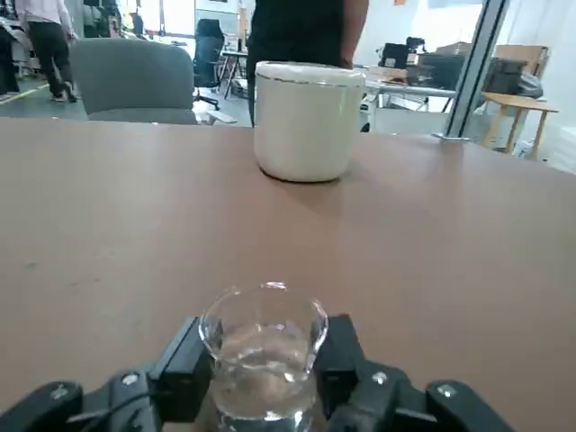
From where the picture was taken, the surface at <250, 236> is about 13 inches away.
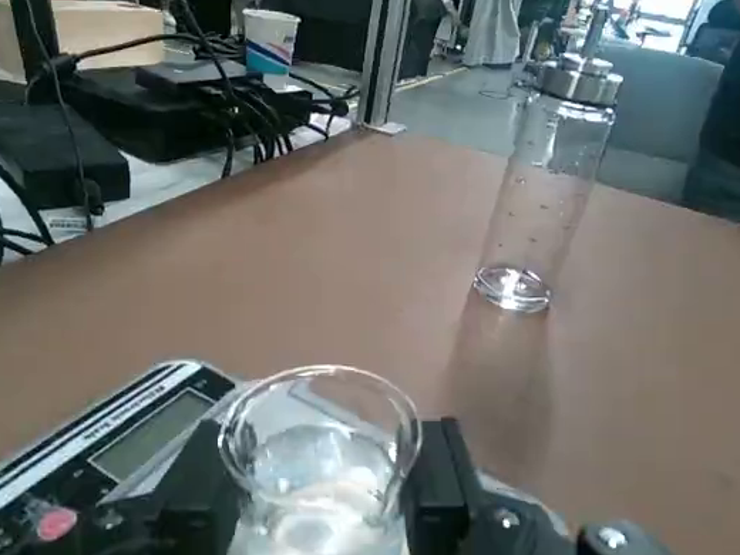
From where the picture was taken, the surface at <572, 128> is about 13 inches away.
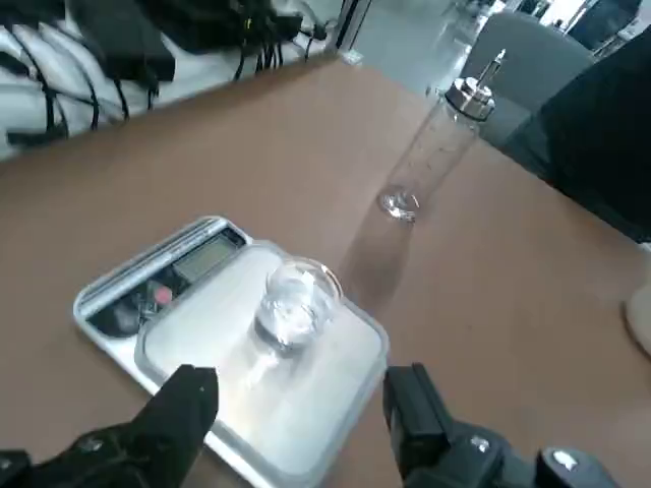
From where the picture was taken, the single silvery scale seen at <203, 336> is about 11 inches away.
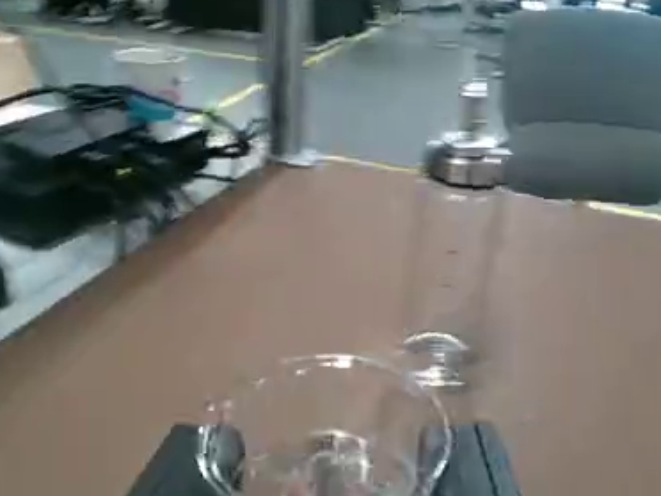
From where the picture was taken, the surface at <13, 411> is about 17 inches away.
